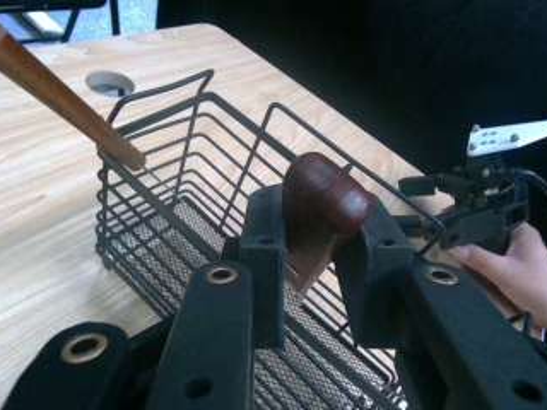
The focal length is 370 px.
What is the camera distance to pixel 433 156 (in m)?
1.22

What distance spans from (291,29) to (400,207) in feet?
3.78

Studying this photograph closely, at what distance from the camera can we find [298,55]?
55.55 inches

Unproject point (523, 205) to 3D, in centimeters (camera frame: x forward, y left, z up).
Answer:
(33.4, -22.8, -0.1)

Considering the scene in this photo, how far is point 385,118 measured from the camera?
1.28 m

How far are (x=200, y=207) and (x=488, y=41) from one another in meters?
1.06

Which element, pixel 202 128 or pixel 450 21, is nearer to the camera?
pixel 202 128

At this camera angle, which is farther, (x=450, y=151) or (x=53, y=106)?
(x=450, y=151)

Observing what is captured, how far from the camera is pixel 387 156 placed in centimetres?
50.7

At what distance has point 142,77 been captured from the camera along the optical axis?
43.7 centimetres

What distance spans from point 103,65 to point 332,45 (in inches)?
41.51

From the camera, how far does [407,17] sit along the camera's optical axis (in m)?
1.13

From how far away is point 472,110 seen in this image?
1100mm

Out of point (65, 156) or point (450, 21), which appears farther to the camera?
point (450, 21)

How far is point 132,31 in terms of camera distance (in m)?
1.65

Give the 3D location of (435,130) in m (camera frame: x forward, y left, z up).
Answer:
(1.188, -0.520, 0.239)

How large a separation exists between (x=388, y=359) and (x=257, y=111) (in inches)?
12.62
